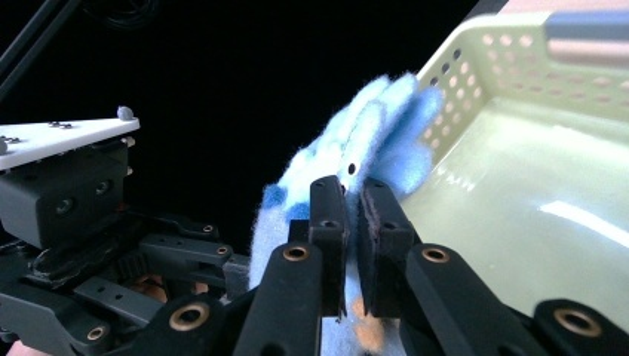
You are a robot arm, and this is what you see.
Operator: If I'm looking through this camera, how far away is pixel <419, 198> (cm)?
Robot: Close to 29.8 cm.
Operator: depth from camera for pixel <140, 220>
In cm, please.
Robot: Close to 18.0 cm.
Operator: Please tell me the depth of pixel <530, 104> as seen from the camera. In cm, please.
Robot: Close to 27.0 cm.
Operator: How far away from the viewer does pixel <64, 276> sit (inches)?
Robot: Close to 5.3 in.
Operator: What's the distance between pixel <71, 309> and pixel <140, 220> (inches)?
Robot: It comes to 2.6 in.
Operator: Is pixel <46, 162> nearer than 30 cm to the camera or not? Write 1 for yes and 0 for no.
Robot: 1
